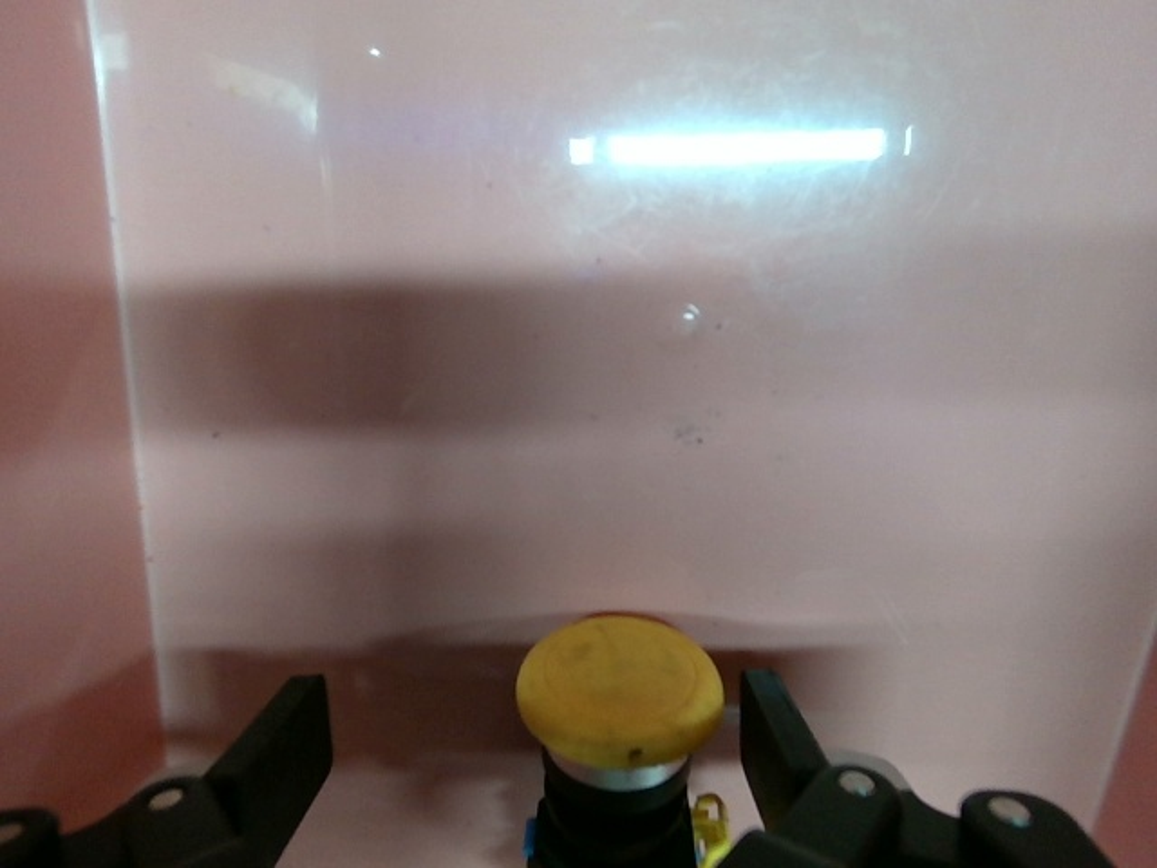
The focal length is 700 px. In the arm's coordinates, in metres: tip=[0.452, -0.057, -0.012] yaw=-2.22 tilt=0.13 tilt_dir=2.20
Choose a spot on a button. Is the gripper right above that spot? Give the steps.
Button: at (620, 697)
Spot straight below the gripper: (536, 691)
Offset right in the image ≈ 0.018 m
Offset up in the image ≈ 0.023 m
Image right, in the arm's axes = (cos(yaw), sin(yaw)) = (cos(-2.22), sin(-2.22)) = (-0.605, -0.797)
Image up, in the arm's axes = (-sin(yaw), cos(yaw)) = (0.797, -0.605)
Move = offset right · image right + offset up · image up = 0.018 · (-0.605, -0.797) + 0.023 · (0.797, -0.605) = (0.007, -0.028) m
New position = tip + move = (0.452, -0.057) + (0.007, -0.028) = (0.459, -0.085) m
Length of the move = √(0.007² + (-0.028)²) = 0.029 m
Lined up (within 0.02 m)? 0.029 ≥ 0.02, so no
